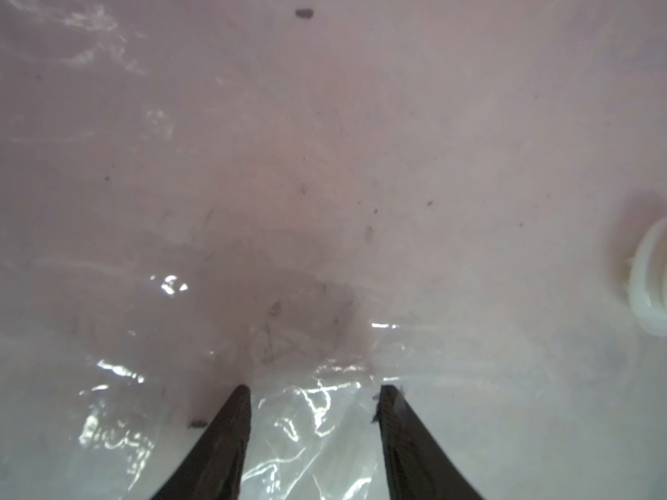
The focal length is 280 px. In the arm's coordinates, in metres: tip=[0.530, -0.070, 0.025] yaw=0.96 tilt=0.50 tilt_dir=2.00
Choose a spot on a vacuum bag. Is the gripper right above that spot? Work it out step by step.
Vacuum bag: pixel (284, 436)
Going straight down, the gripper lands at: (306, 392)
Gap right in the picture ~ -0.008 m
Gap up in the picture ~ -0.014 m
Picture right, in the arm's axes = (cos(yaw), sin(yaw)) = (cos(0.96), sin(0.96)) = (0.574, 0.819)
Picture up, in the arm's axes = (-sin(yaw), cos(yaw)) = (-0.819, 0.574)
Move = gap right * picture right + gap up * picture up = -0.008 * (0.574, 0.819) + (-0.014) * (-0.819, 0.574) = (0.007, -0.015) m
Goal = tip + move = (0.530, -0.070) + (0.007, -0.015) = (0.537, -0.085) m
Distance to move = sqrt(0.007**2 + (-0.015)**2) = 0.017 m
Lined up (within 0.02 m)? 0.017 < 0.02, so yes
